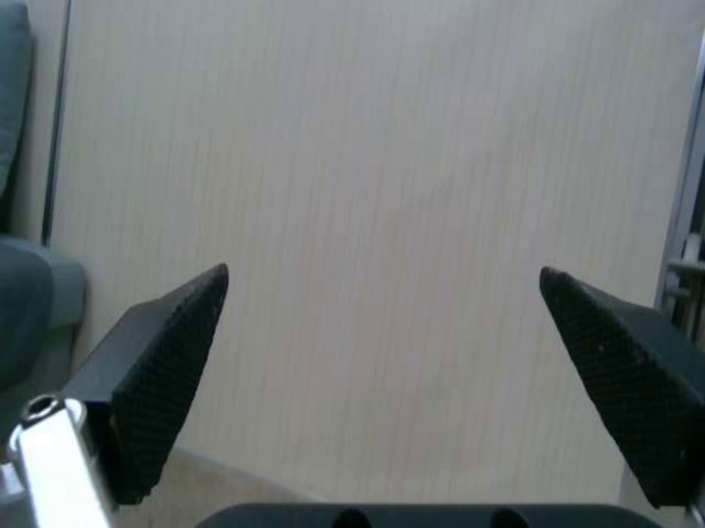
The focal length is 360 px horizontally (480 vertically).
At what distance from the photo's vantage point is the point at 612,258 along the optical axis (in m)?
0.69

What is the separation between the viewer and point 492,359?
73.6 cm

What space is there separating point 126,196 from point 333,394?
23.19 inches

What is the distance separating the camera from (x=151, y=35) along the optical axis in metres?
0.79

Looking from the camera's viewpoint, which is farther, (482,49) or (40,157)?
(40,157)

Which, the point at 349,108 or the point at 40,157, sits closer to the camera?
the point at 349,108

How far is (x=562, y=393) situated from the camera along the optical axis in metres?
0.72

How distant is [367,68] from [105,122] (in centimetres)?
61.3

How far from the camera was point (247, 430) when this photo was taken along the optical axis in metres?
0.83

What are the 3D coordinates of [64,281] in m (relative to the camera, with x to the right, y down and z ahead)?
(-0.634, 0.027, 0.776)

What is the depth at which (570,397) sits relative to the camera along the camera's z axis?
2.361 ft

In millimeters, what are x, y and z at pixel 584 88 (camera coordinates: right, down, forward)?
(437, -252, 669)

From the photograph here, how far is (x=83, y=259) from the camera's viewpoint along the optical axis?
85.3 centimetres

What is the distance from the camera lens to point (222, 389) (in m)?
0.83

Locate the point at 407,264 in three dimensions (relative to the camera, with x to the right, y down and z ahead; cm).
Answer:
(11.3, -0.2, 74.6)

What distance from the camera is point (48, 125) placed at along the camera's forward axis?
0.84m

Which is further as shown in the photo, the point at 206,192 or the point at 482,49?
the point at 206,192

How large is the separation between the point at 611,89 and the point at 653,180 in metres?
0.15

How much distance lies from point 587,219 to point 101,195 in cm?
106.0

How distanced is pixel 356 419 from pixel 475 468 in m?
0.26

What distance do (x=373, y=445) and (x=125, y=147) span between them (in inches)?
29.90
